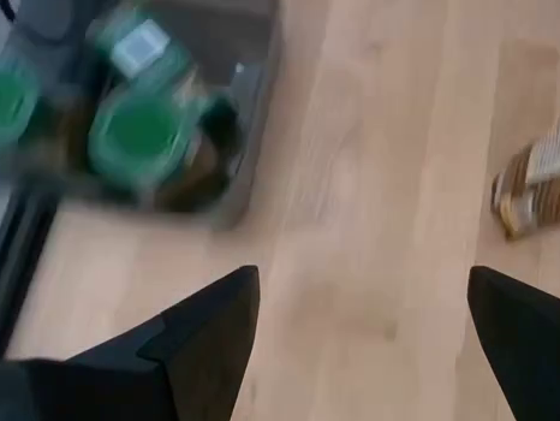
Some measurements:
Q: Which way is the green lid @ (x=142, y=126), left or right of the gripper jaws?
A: left
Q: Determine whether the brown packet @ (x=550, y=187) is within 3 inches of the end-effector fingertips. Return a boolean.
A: false
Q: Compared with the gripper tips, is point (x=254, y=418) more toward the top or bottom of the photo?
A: bottom
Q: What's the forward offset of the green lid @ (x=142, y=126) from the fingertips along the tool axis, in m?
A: around 0.081 meters
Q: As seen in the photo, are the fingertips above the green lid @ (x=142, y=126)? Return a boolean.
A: false
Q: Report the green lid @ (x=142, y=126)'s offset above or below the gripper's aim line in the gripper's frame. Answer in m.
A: up by 0.035 meters
